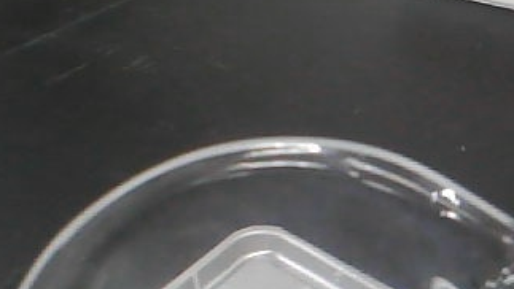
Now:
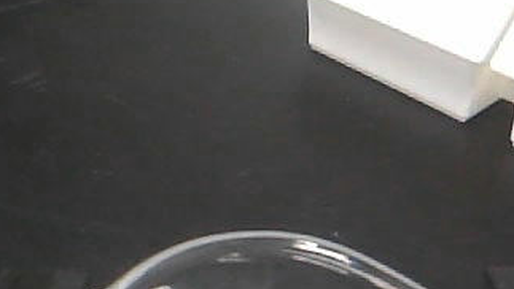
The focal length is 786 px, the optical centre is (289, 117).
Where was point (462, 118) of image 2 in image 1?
out of view
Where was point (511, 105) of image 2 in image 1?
out of view
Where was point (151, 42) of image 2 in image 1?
[247, 11]
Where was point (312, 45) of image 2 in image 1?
out of view
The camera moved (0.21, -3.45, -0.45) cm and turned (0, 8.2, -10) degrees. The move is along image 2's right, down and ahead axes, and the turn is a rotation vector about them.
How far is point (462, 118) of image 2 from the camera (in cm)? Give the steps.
Match in image 1: out of view, so can't triangulate
Depth ≈ 50.4 cm
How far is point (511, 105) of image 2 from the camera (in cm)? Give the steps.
Match in image 1: out of view, so can't triangulate
Depth ≈ 52.5 cm
